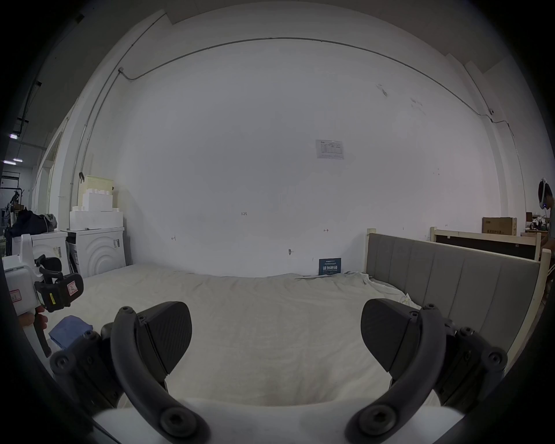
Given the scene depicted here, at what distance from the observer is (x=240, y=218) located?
1.207 meters

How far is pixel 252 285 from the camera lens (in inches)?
38.55

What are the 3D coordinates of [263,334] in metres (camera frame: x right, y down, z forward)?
(-0.051, 0.402, 0.502)

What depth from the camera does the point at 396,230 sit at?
1.177 meters

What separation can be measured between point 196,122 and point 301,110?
947 mm

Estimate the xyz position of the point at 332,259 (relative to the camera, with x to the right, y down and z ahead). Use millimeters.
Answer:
(417, 281, 1197)

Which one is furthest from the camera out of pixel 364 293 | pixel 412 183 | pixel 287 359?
pixel 412 183

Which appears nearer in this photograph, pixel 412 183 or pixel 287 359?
pixel 287 359

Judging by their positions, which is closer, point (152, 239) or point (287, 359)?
point (287, 359)

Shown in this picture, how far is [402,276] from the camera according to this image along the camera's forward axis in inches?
25.56

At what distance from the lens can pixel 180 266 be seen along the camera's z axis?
122.1cm

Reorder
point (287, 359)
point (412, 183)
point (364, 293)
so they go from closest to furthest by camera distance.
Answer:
point (287, 359) < point (364, 293) < point (412, 183)

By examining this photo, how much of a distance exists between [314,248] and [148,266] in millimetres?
1442

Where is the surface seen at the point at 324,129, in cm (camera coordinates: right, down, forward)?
(38.5, -76.4, 117.9)

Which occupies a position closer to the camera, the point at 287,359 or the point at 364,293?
the point at 287,359

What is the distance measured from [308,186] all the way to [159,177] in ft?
4.363

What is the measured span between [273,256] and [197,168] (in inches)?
37.15

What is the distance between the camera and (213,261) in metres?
1.214

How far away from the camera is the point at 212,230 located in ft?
3.980

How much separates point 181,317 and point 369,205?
4.513 ft

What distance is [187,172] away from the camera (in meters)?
1.213

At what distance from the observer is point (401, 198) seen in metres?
1.171

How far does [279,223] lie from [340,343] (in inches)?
35.27
